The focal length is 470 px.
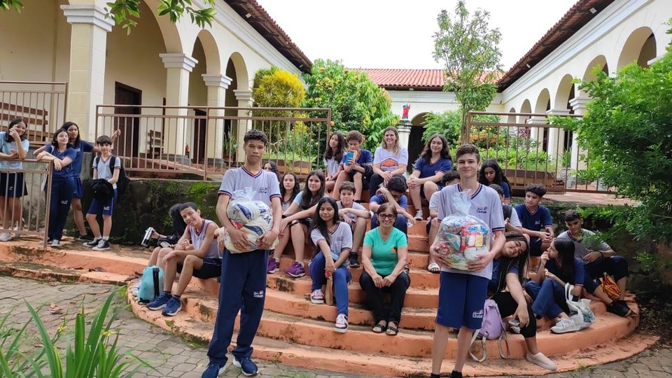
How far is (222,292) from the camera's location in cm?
343

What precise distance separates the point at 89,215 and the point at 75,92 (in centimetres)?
276

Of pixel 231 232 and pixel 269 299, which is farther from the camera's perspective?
pixel 269 299

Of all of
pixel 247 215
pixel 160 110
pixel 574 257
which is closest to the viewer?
pixel 247 215

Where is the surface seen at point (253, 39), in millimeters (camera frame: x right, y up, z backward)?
(-2489, 4484, -13977)

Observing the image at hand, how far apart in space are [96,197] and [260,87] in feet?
23.9

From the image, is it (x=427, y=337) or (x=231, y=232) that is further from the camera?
(x=427, y=337)

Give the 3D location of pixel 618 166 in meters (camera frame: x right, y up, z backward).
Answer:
(3.01, 0.24, -4.97)

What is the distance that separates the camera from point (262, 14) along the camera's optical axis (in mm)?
12664

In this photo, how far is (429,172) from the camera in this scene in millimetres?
6293

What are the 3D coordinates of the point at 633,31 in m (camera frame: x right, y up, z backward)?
(6.00, 3.18, -9.38)

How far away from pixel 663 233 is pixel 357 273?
303cm

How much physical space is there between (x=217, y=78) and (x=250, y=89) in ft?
5.98

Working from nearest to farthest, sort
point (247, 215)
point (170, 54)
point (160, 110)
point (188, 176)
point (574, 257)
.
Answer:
1. point (247, 215)
2. point (574, 257)
3. point (188, 176)
4. point (170, 54)
5. point (160, 110)

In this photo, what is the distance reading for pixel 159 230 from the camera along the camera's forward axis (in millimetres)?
7656

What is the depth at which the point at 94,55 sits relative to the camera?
8.18 meters

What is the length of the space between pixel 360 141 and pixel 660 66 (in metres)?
3.52

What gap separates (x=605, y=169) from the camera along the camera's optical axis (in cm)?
520

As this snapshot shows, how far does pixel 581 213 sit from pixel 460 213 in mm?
2701

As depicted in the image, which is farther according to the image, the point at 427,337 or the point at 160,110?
the point at 160,110

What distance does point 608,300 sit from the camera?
5.11 meters

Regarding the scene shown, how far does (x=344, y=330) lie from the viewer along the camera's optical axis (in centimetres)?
417

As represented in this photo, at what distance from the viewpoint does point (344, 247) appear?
4.80 meters
